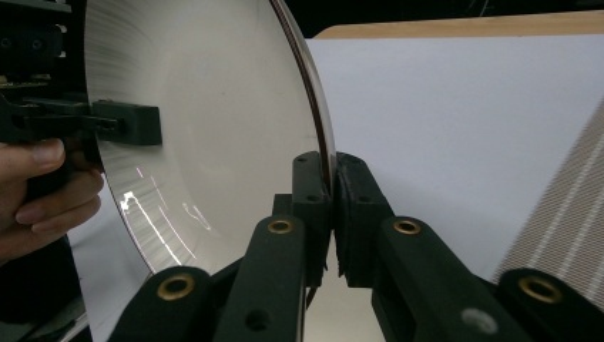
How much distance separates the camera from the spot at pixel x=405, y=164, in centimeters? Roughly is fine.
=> The depth is 26 centimeters.
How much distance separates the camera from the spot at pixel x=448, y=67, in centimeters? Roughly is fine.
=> The depth is 35 centimeters.
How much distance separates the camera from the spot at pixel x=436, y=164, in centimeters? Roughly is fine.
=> The depth is 25 centimeters.
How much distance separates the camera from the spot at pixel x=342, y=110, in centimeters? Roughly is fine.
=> The depth is 36 centimeters.
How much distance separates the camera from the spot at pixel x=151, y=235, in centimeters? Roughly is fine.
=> The depth is 19 centimeters.
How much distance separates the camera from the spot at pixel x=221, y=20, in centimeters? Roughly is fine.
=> The depth is 14 centimeters.
